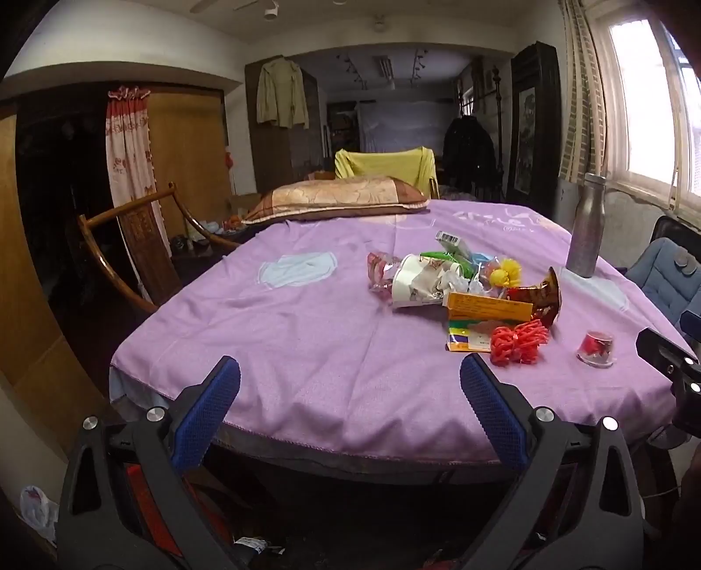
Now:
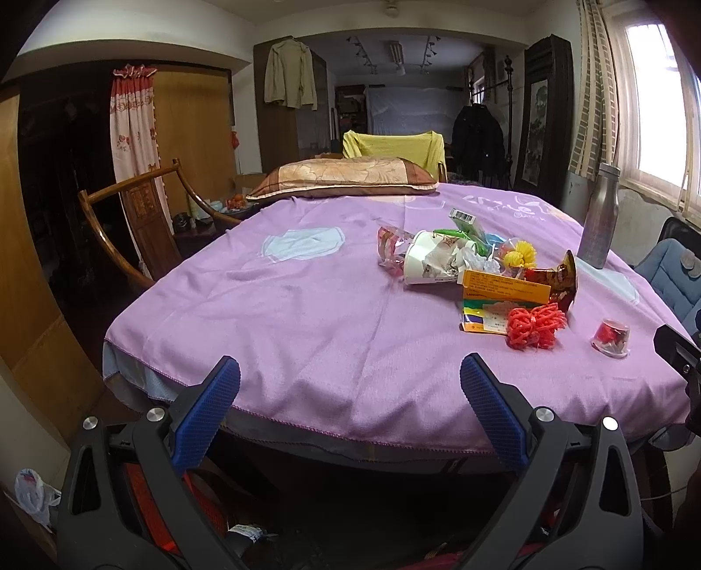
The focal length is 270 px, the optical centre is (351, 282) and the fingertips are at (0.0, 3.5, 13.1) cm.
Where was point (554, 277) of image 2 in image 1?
[537, 294]
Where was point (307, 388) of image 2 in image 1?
[303, 409]
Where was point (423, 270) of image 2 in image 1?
[409, 294]
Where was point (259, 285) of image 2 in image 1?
[256, 312]
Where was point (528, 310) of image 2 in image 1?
[511, 328]
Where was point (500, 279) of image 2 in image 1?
[483, 300]
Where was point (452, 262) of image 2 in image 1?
[438, 285]
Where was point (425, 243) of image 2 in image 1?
[412, 267]
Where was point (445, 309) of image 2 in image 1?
[432, 330]
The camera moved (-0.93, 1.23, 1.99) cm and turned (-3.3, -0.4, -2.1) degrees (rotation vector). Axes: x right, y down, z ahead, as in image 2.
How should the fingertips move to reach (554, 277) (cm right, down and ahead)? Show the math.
Match in image 1: (537, 294)
Lens distortion: too large to triangulate
Estimated depth ≈ 24.9 cm
Right of the camera ≈ 23.5 cm
Down from the camera ≈ -0.5 cm
Offset = (right, down, depth) - fingertips = (23.5, -0.5, 24.9) - (0.0, 3.5, 13.1) = (23.5, -4.0, 11.8) cm
Between the fingers? no
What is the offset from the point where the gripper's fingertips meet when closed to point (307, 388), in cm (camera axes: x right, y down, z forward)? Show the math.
Match in image 1: (303, 409)
Lens distortion: small
With the camera's turn undone = (303, 409) rotated by (3.3, 0.4, 2.1) degrees = (302, 389)
Parallax in x = 302 - 307 = -5 px, too small to triangulate
Estimated depth ≈ 20.2 cm
Right of the camera ≈ -3.5 cm
Down from the camera ≈ 8.5 cm
Offset = (right, down, depth) - fingertips = (-3.5, 8.5, 20.2) - (0.0, 3.5, 13.1) = (-3.5, 5.0, 7.1) cm
Between the fingers? no
